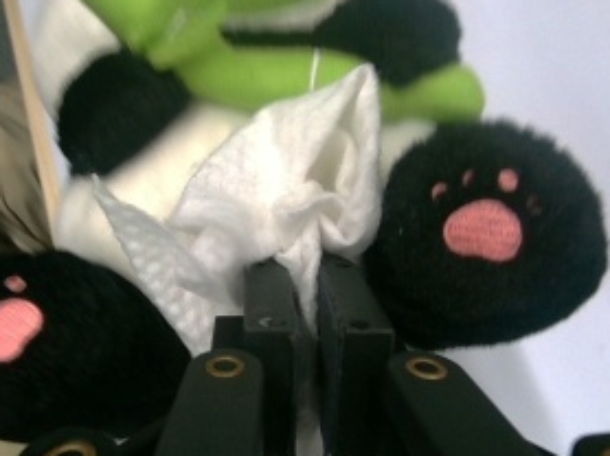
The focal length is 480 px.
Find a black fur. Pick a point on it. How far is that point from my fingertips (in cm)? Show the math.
Where the fingertips would meet: pixel (287, 282), depth ~ 11.2 cm
Black fur: pixel (457, 301), depth ~ 10.4 cm
Ahead = object depth - fingertip depth = 10.4 - 11.2 = -0.8 cm
Right of the fingertips ~ 3.7 cm
Down from the fingertips ~ 0.4 cm
Total distance = sqrt(ahead**2 + right**2 + down**2) = sqrt((-0.8)**2 + 3.7**2 + 0.4**2) = 3.8 cm
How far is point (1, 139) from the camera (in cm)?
36.1
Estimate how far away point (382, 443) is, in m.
0.074
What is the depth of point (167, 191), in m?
0.116
